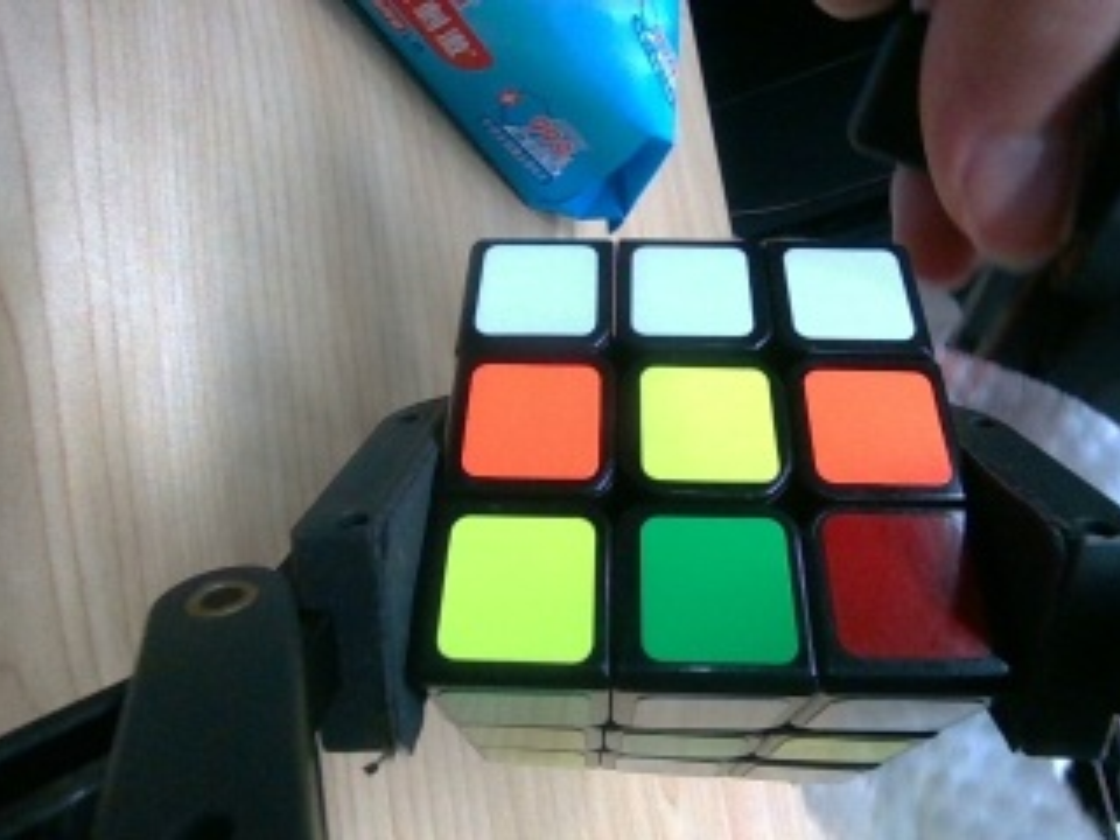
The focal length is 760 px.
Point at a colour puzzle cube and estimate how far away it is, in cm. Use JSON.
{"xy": [708, 467], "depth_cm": 8.5}
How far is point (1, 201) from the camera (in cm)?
12.4
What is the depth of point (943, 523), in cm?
8.2
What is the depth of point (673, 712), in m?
0.079
